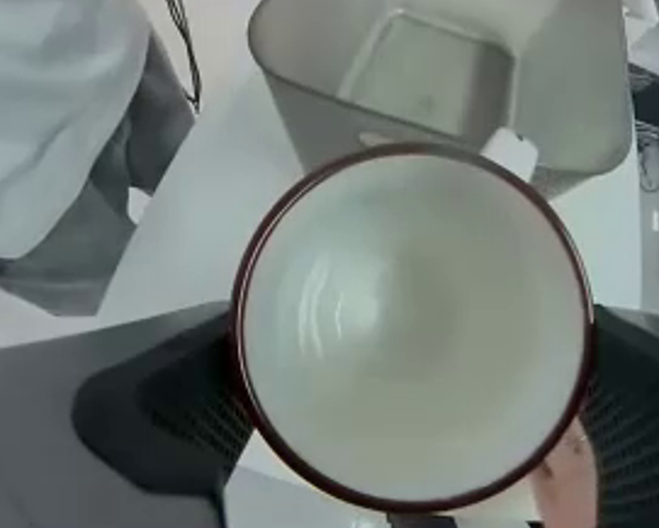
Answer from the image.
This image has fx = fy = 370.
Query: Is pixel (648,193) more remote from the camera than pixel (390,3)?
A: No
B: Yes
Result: B: Yes
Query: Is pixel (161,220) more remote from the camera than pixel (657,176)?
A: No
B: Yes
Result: A: No
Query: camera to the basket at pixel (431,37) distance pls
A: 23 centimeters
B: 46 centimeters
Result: B: 46 centimeters
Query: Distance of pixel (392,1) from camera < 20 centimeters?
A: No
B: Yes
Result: A: No
